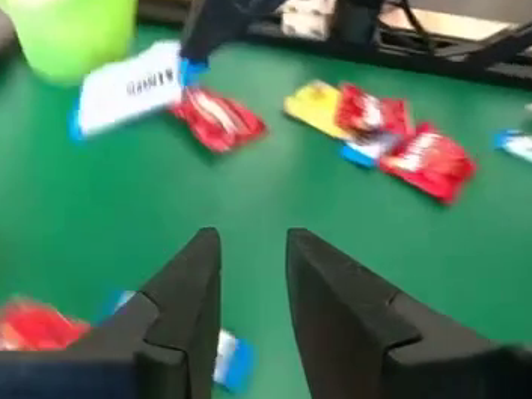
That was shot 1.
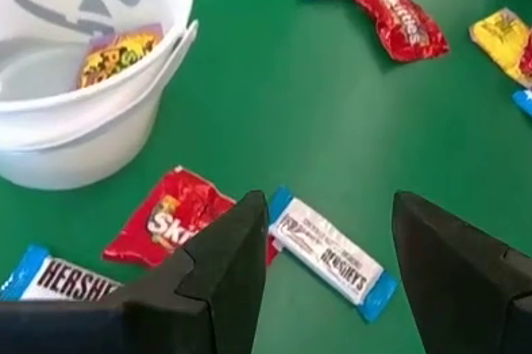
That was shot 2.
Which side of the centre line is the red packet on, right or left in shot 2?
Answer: left
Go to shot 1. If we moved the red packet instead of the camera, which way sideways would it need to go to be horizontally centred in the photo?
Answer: left
